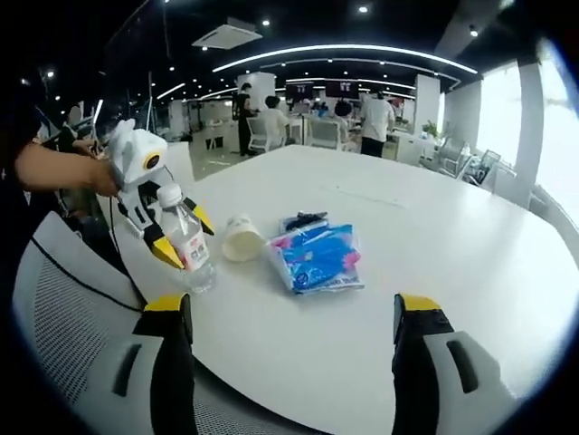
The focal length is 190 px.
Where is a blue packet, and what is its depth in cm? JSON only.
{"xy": [317, 258], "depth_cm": 29.5}
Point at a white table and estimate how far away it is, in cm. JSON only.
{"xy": [434, 227], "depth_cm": 41.2}
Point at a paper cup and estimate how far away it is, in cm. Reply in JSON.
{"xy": [240, 237], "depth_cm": 31.2}
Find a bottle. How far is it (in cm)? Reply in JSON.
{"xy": [196, 269], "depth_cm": 22.3}
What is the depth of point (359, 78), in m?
4.646
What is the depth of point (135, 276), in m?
0.271
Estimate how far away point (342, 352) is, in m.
0.189
